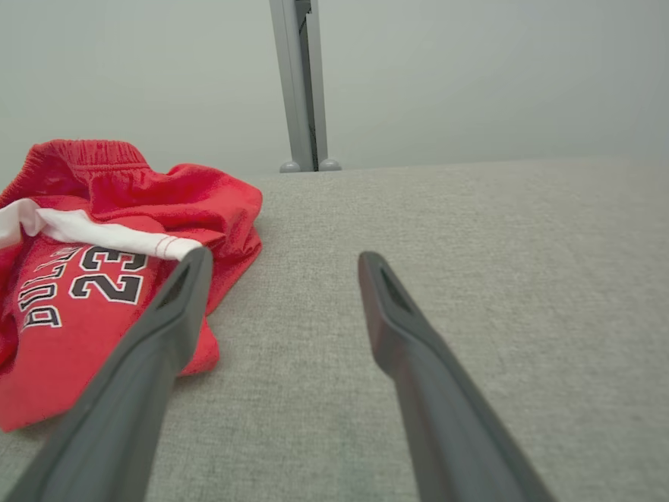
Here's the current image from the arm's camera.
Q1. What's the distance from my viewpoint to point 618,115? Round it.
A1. 22 inches.

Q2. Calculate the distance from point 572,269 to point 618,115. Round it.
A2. 19 inches.

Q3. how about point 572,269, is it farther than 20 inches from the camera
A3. No.

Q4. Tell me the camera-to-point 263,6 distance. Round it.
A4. 20 inches.

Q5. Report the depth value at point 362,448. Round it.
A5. 6 inches.

